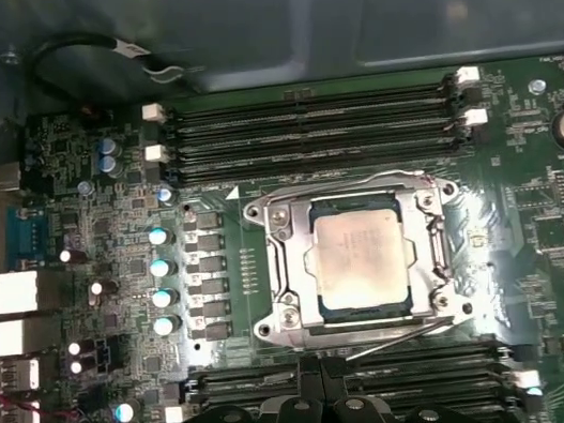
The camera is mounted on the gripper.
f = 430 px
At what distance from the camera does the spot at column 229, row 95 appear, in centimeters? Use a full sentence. Measured from the camera, the spot at column 229, row 95 is 21.5 cm away.
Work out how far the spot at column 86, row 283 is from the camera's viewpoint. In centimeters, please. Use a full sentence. The depth of the spot at column 86, row 283 is 20.6 cm.
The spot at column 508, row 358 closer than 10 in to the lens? Yes.
